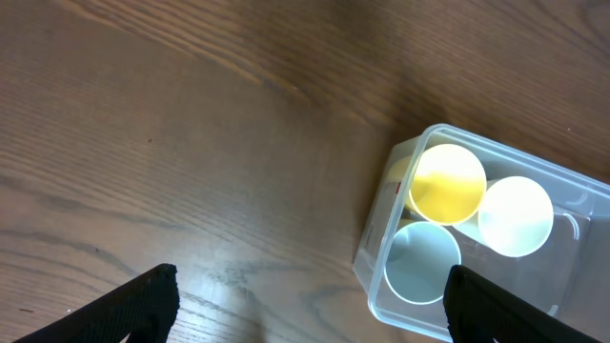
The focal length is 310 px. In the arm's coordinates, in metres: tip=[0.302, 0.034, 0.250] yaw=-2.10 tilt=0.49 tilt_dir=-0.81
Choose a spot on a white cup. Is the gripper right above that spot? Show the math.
White cup: at (509, 227)
Going straight down, the gripper lands at: (271, 205)
Offset right in the picture ≈ 0.218 m
Offset up in the picture ≈ -0.013 m
Picture right, in the arm's axes = (cos(yaw), sin(yaw)) = (cos(-2.10), sin(-2.10)) = (-0.505, -0.863)
Picture up, in the arm's axes = (-sin(yaw), cos(yaw)) = (0.863, -0.505)
Move = offset right · picture right + offset up · picture up = 0.218 · (-0.505, -0.863) + (-0.013) · (0.863, -0.505) = (-0.121, -0.182) m
Target = tip + move = (0.302, 0.034) + (-0.121, -0.182) = (0.181, -0.148) m
Length of the move = √((-0.121)² + (-0.182)²) = 0.219 m
Lined up (within 0.02 m)? 0.219 ≥ 0.02, so no
